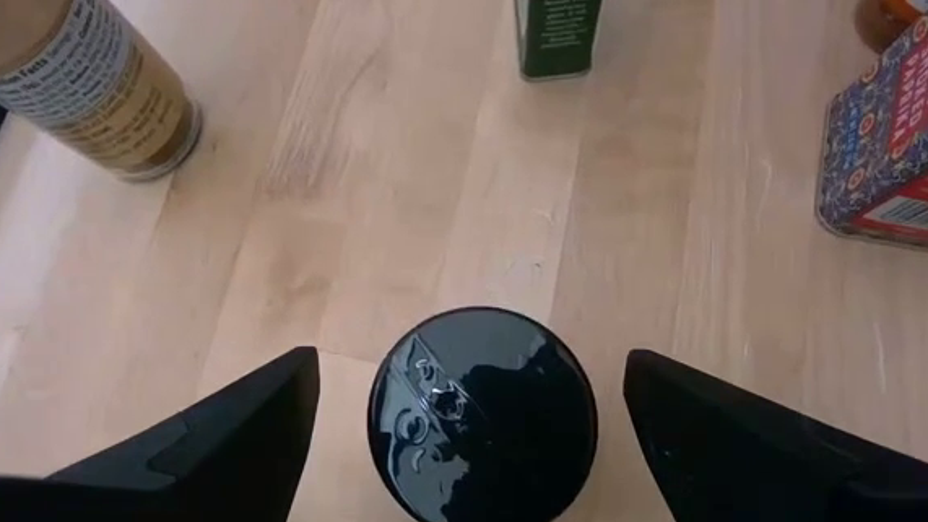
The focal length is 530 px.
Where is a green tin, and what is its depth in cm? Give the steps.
Location: (559, 31)
Edge pixels: (517, 35), (595, 35)
Span in the image = 595 − 517 = 78 px
Physical span ≈ 3.1 cm
Depth = focal length × physical span / span in the image = 530 × 3.1 / 78 = 21.1 cm
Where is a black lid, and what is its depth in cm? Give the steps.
Location: (483, 417)
Edge pixels: (368, 425), (597, 425)
Span in the image = 597 − 368 = 229 px
Physical span ≈ 4.4 cm
Depth = focal length × physical span / span in the image = 530 × 4.4 / 229 = 10.2 cm
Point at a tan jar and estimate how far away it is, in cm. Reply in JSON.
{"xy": [96, 72], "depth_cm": 19.6}
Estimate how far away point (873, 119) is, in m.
0.18
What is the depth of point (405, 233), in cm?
23.0
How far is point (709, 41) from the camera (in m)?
0.23
